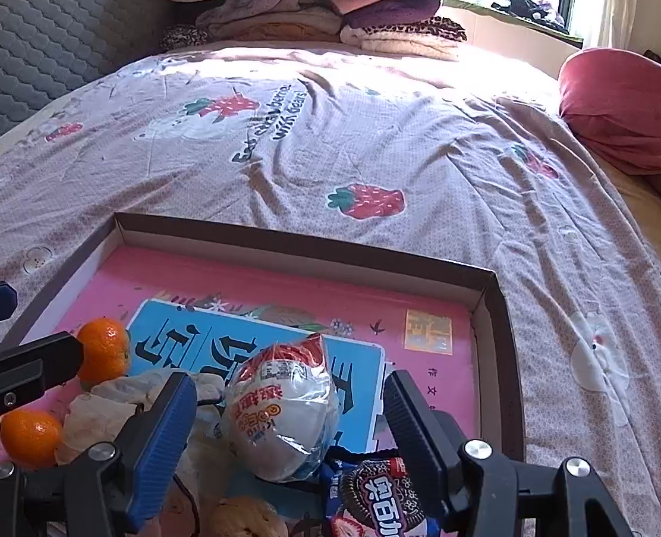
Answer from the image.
[request] Which has the lower depth value, the spot at 282,6 or the spot at 371,266? Answer in a sentence.
[reply] Between the spot at 371,266 and the spot at 282,6, the nearer to the camera turns out to be the spot at 371,266.
[request] So how far is the spot at 0,232 from the spot at 301,367 (mm)? Answer in a sentence.
[reply] In the real scene, the spot at 0,232 and the spot at 301,367 are separated by 373 mm, point to point.
[request] Guess how far the spot at 319,230 is from the lens. Use mm. Answer in a sentence.
[reply] The spot at 319,230 lies at roughly 309 mm from the camera.
[request] Tell me the distance from the viewpoint to the spot at 503,94. Use mm. Answer in a sentence.
[reply] The depth of the spot at 503,94 is 663 mm.
[request] How far from the camera would you say the spot at 301,367 is (mm)? Answer in a sentence.
[reply] The camera's distance to the spot at 301,367 comes out to 150 mm.
[request] The spot at 229,127 — depth (mm)? Answer in a sentence.
[reply] The spot at 229,127 sits 434 mm from the camera.
[request] In this picture, how far from the camera is the spot at 0,232 (mm)? Answer in a sentence.
[reply] Measured from the camera, the spot at 0,232 is 273 mm away.
